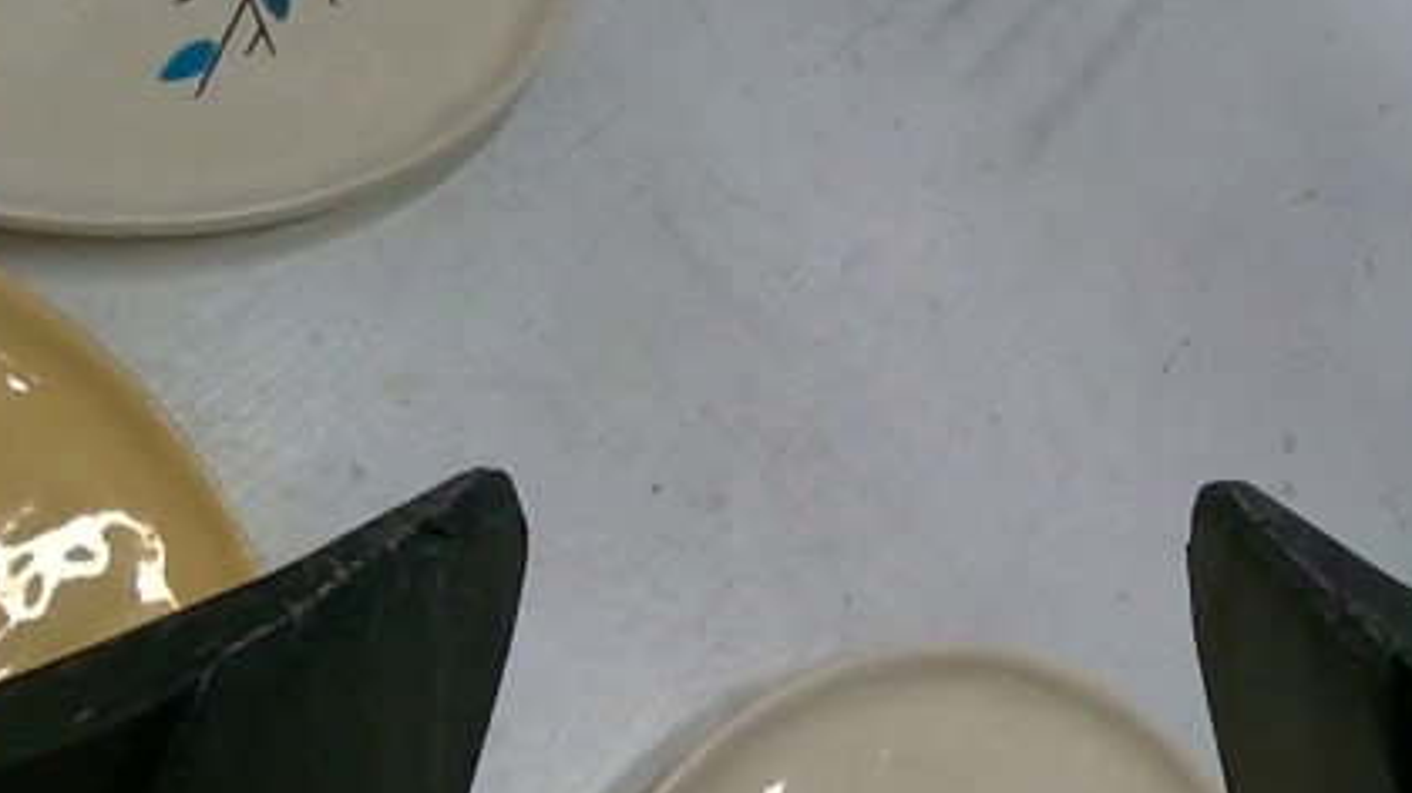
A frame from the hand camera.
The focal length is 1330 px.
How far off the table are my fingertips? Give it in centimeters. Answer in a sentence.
The tips are 13.4 cm up.
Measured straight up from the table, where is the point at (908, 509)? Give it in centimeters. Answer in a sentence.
Its height is 0.0 cm.
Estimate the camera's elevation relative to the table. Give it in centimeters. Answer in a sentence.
The camera is at 25.6 cm.
